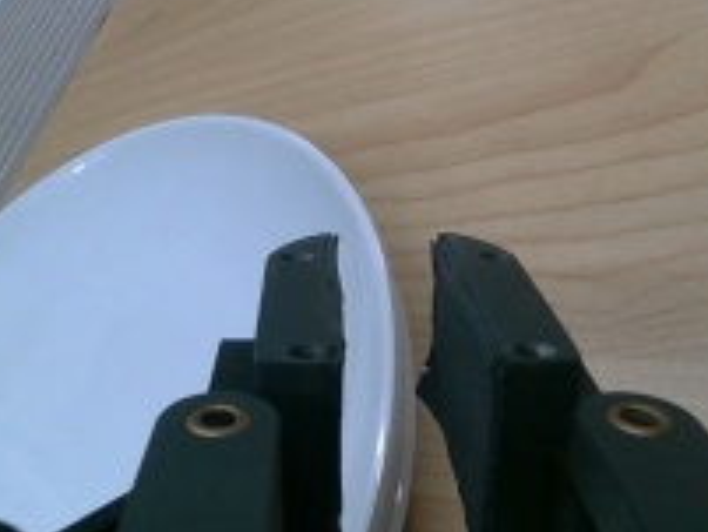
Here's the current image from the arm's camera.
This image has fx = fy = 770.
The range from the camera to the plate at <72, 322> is 9.1in.
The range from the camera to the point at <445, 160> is 8.0in.
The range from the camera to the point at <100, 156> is 9.3in.
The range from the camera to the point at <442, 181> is 7.9in.
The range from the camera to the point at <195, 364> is 7.9in.
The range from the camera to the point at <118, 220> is 9.2in.
